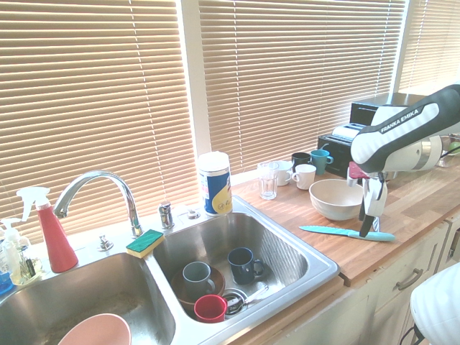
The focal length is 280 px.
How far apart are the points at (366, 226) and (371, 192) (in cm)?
12.2
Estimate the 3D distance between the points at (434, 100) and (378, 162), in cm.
15.9
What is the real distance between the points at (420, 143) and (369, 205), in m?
0.184
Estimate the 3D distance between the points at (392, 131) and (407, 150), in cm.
8.6
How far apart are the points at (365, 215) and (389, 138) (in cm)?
28.4
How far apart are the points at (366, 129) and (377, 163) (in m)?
0.076
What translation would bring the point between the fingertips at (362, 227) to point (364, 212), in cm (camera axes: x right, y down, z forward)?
1.5, -4.0, 2.3
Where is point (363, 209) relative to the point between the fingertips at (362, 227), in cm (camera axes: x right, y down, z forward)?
1.1, -4.9, 2.0
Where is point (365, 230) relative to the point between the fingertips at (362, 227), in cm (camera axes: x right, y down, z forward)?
-1.8, -0.3, -5.4
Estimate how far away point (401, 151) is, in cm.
56.9
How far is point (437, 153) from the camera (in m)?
0.575
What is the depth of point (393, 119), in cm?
51.6
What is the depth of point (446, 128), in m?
0.440
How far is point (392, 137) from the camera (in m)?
0.518
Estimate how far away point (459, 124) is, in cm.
42.5
